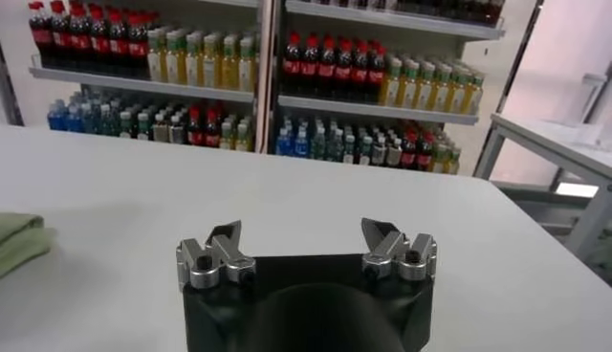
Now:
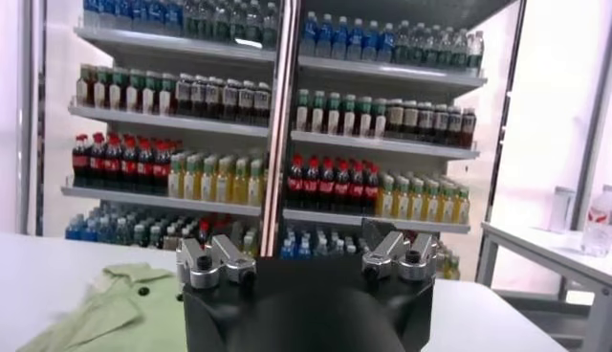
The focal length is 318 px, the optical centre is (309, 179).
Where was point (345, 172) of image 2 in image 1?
[348, 53]
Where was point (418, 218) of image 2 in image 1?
[423, 107]
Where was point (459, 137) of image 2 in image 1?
[485, 11]
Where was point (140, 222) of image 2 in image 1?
[125, 109]
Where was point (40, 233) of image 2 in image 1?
[19, 122]
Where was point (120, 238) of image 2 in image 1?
[108, 126]
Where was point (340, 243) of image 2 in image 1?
[339, 132]
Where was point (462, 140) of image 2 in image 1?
[488, 15]
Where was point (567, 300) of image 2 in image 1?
[558, 191]
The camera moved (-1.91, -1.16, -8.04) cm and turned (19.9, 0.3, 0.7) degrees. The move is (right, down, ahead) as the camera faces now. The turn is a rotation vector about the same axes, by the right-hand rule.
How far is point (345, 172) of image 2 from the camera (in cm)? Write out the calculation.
Same point in image 1: (348, 53)
Lens distortion: small
Without the rotation = (348, 53) rotated by (-19.9, -0.3, -0.7) degrees = (343, 169)
Parallax in y = 169 - 172 = -3 px, too small to triangulate
Depth by eye ≈ 146.6 cm
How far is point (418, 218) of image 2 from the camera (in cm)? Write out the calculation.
Same point in image 1: (423, 107)
Lens distortion: small
Without the rotation = (423, 107) rotated by (-19.9, -0.3, -0.7) degrees = (419, 218)
Parallax in x = 419 - 418 = 1 px, too small to triangulate
Depth by eye ≈ 147.8 cm
